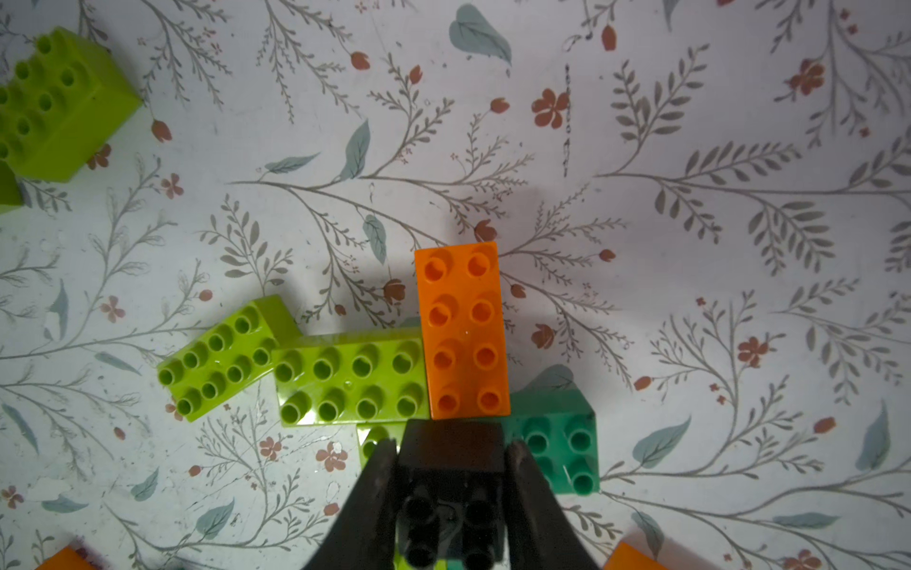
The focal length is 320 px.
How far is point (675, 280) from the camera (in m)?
0.151
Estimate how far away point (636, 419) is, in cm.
15.9
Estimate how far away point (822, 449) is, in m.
0.153
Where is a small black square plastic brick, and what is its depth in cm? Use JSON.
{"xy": [450, 525], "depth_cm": 8.2}
